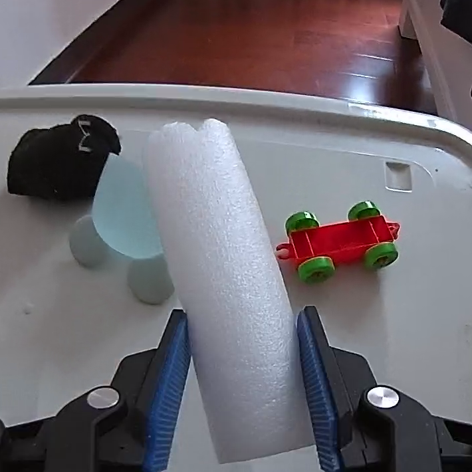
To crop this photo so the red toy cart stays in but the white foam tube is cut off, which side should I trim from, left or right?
Left
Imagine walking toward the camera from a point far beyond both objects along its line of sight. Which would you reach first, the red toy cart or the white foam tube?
The red toy cart
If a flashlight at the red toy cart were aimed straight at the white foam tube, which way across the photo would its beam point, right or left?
Left
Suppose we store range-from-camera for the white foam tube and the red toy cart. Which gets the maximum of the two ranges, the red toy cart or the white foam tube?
The red toy cart
